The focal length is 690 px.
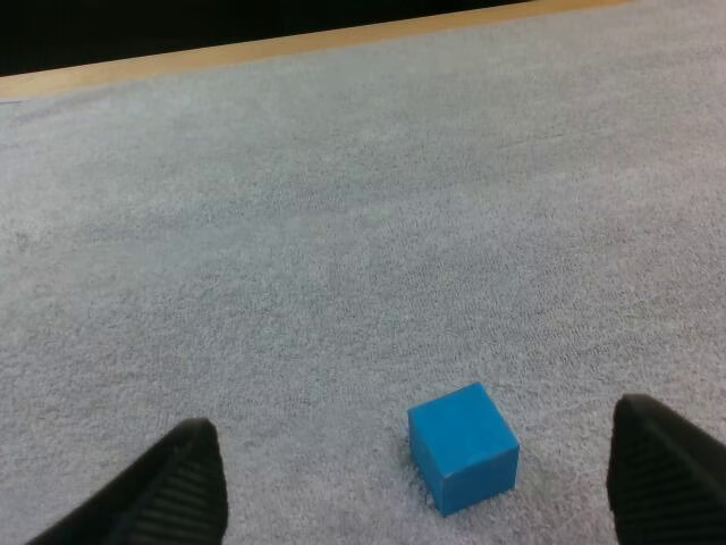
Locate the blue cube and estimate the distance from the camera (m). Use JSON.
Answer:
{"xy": [464, 449], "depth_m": 0.228}

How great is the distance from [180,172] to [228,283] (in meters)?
0.106

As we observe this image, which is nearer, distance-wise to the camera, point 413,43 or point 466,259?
point 466,259

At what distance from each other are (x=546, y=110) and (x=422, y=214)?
11.8 centimetres

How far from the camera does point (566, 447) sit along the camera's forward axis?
260mm

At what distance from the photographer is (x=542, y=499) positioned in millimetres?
246

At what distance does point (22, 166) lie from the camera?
0.431 meters

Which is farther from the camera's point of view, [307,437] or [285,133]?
[285,133]

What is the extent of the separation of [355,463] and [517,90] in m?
0.277

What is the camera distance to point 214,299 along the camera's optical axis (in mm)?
333

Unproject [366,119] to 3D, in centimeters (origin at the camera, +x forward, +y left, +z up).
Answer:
(43.1, 0.7, 10.3)

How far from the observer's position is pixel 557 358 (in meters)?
0.293

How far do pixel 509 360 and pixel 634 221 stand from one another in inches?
4.33

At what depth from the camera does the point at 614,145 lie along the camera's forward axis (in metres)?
0.392

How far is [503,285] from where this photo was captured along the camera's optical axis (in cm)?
32.5

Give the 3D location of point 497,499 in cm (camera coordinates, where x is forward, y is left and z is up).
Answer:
(24.7, -4.3, -7.6)

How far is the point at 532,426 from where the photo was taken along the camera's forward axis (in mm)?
268
